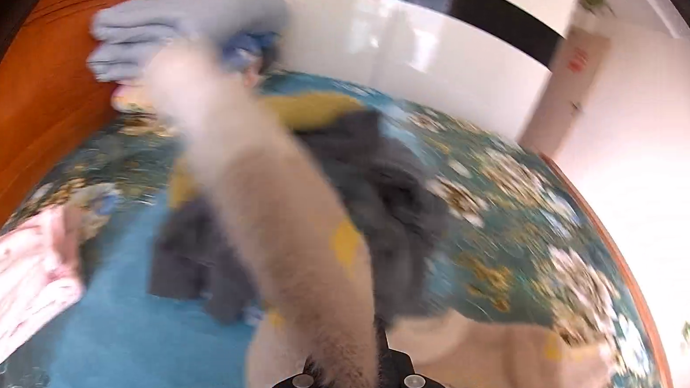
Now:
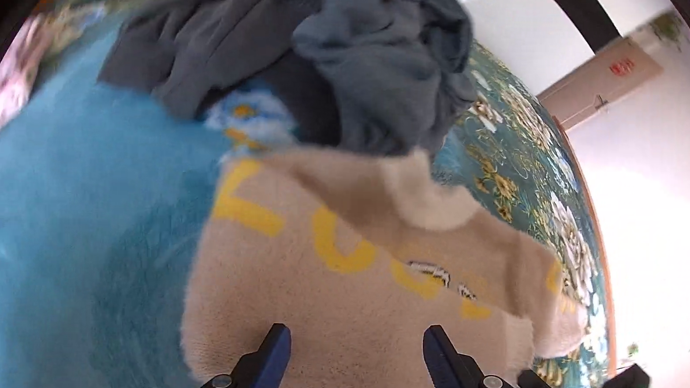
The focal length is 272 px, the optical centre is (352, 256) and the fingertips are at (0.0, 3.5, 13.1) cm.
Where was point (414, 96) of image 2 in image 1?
[388, 279]
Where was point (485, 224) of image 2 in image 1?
[478, 333]
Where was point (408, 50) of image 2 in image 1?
[375, 238]
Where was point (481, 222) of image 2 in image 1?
[474, 333]
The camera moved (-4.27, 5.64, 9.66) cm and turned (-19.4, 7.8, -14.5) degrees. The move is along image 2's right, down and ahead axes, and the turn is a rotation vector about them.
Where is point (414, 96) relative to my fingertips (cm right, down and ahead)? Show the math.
Match in image 1: (388, 279)
Lens distortion: too large to triangulate
Estimated depth ≈ 18.0 cm
Right of the camera ≈ 4.8 cm
Down from the camera ≈ -12.4 cm
Offset = (right, down, depth) - fingertips = (4.8, -12.4, 18.0) - (0.0, 3.5, 13.1) = (4.8, -15.9, 4.9) cm
Between the fingers? no
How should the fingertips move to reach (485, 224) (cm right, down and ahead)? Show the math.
Match in image 1: (478, 333)
Lens distortion: significant, but it mostly cancels in the depth
Without the rotation = (478, 333) rotated by (19.4, -7.8, 14.5) degrees = (421, 260)
Disparity in x = 421 - 485 = -64 px
Pixels from centre = 421 - 352 = 69 px
Depth = (focal length * move right - pixels from centre * move ahead) / disparity = (272 * (-4.27) - 69 * 9.66) / (-64) = (-1161.44 - 666.54) / (-64) = -1827.98 / (-64) = 28.6 cm
Right of the camera ≈ 15.4 cm
Down from the camera ≈ -3.6 cm
Offset = (right, down, depth) - fingertips = (15.4, -3.6, 28.6) - (0.0, 3.5, 13.1) = (15.4, -7.1, 15.5) cm
Between the fingers? no
